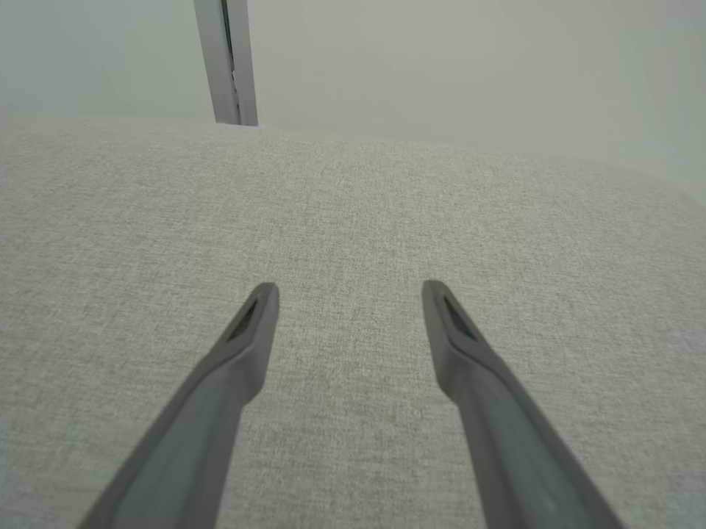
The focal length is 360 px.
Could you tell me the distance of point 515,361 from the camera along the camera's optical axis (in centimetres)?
16.1

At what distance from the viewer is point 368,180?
263 millimetres

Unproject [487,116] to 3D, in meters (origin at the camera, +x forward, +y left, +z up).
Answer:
(0.590, -0.216, 0.238)

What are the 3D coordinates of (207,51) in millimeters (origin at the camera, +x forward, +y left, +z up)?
(551, 227, 333)

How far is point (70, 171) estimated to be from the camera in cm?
23.6

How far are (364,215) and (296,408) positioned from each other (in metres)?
0.128

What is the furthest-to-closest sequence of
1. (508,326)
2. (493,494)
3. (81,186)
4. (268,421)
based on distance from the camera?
(81,186), (508,326), (268,421), (493,494)

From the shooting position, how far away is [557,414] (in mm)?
146

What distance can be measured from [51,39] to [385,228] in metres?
0.691

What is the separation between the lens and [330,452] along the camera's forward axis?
0.127 m

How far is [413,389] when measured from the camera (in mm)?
147

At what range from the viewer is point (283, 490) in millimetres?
117

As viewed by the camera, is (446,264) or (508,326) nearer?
(508,326)

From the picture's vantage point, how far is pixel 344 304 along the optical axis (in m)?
0.173

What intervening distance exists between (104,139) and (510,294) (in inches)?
12.42

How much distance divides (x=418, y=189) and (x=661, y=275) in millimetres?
152

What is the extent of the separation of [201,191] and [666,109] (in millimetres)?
694

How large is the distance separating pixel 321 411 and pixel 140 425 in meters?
0.065

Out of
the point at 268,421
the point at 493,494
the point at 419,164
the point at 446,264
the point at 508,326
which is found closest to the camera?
the point at 493,494

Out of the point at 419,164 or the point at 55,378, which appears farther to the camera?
the point at 419,164

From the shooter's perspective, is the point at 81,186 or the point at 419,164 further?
the point at 419,164

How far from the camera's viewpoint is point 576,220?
9.85 inches

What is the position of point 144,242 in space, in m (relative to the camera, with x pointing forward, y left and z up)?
(0.191, 0.112, 0.012)
